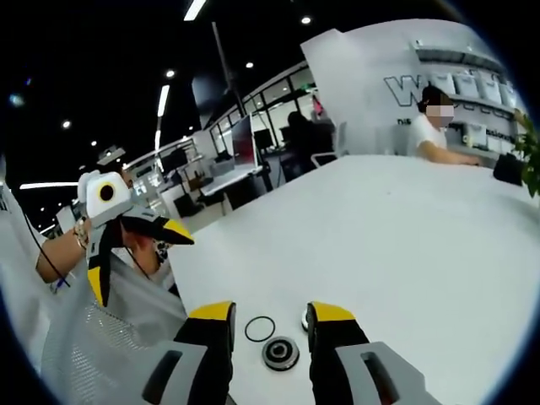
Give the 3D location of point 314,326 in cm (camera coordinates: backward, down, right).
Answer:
(-7.2, 5.3, 2.0)

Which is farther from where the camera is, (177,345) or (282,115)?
(282,115)

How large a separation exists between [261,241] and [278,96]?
12.387 feet

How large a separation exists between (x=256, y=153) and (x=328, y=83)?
202.9 centimetres

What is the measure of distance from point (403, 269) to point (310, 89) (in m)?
3.493

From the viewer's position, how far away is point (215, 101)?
0.548 metres

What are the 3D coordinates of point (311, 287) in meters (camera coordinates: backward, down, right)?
(-0.257, 0.111, 0.062)

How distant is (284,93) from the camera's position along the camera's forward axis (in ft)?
9.957

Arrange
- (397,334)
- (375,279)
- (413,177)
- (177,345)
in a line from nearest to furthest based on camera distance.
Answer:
1. (177,345)
2. (397,334)
3. (375,279)
4. (413,177)

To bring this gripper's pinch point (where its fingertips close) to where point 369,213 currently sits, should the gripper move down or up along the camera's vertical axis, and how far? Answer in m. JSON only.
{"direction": "up", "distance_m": 0.069}

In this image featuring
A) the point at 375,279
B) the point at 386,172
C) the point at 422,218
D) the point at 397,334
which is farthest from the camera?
the point at 386,172

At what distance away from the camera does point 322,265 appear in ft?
0.965

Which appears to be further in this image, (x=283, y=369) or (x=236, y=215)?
(x=236, y=215)

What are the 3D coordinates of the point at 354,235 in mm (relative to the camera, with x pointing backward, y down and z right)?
(-336, 41, 169)

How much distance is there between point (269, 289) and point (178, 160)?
140.62 inches

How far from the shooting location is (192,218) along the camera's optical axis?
3279mm

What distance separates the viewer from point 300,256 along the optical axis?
332 millimetres

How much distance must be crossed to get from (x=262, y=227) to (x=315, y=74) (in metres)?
2.564

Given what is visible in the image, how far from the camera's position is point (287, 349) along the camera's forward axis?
15.7cm

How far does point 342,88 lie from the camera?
1790 millimetres

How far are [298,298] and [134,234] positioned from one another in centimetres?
28.1

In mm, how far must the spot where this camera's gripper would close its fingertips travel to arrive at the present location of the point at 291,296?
144

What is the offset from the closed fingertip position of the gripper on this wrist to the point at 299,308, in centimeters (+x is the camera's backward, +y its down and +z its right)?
(-10.3, 7.0, 3.6)

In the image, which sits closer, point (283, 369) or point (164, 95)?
point (283, 369)

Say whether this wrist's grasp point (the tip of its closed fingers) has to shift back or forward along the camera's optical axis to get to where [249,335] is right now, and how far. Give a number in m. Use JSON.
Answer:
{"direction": "forward", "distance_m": 0.080}

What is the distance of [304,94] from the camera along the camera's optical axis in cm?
279.2

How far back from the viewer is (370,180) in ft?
1.880
